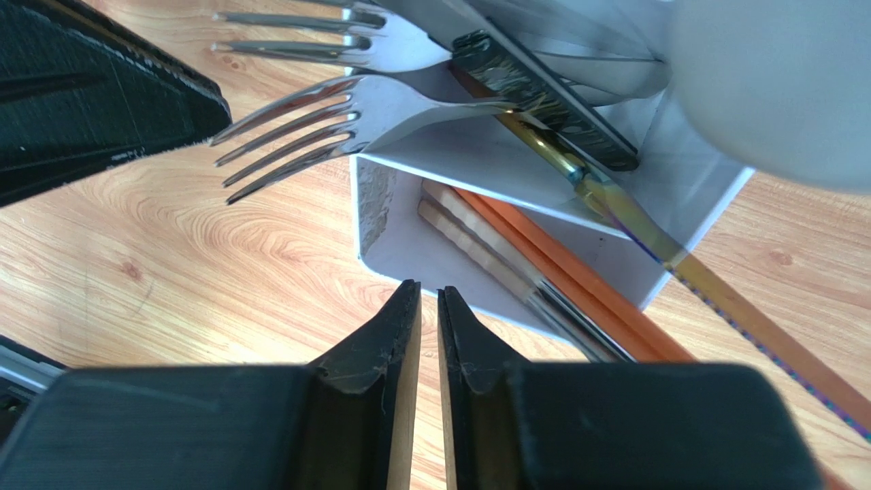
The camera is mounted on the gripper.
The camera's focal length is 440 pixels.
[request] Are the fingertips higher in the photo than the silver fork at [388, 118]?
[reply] No
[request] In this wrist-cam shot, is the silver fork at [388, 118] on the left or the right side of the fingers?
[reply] Left
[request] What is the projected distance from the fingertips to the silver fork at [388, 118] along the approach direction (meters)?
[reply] 0.031 m
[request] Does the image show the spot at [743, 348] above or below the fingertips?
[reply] Below
